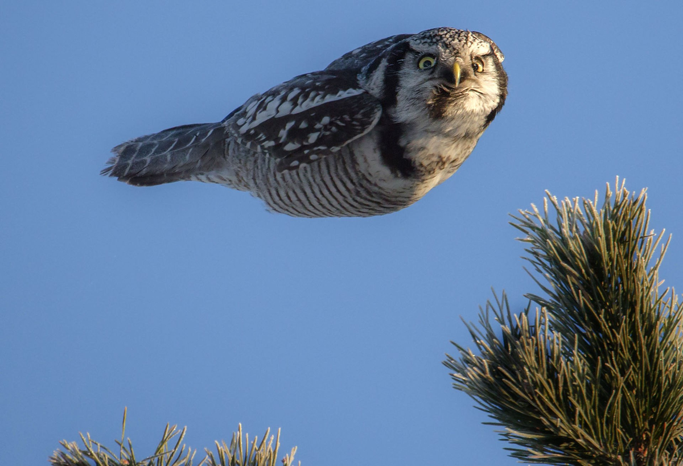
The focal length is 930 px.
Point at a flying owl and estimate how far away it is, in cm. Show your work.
Position in the image: (342, 128)
Edges: (102, 172), (506, 87)
Size in pixels = sqrt((506 - 102)^2 + (172 - 87)^2) = 413 px
Real size: about 35.0 cm
Depth = focal length * real size / size in pixels = 930 * 35.0 / 413 = 78.8 cm
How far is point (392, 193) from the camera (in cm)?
78.9
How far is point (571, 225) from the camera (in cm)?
54.4
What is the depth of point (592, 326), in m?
0.535
